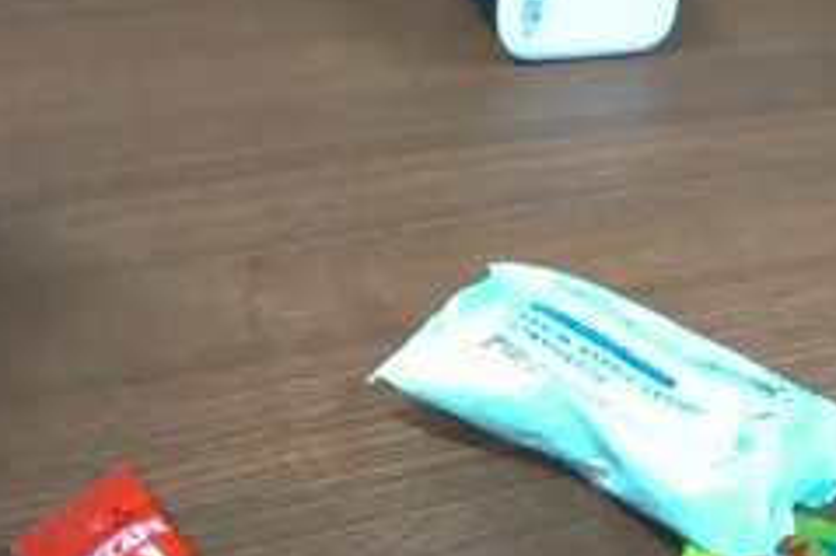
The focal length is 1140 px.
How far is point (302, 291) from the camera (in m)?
0.375
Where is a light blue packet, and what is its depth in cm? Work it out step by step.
Location: (557, 365)
Edge pixels: (434, 314), (826, 500)
Size in the image = sqrt((826 - 434)^2 + (500 - 314)^2) = 434 px
Real size ≈ 12.2 cm
Distance from the camera = focal length * real size / size in the image = 1140 * 12.2 / 434 = 32.0 cm
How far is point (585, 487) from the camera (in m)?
0.320
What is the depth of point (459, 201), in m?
0.424
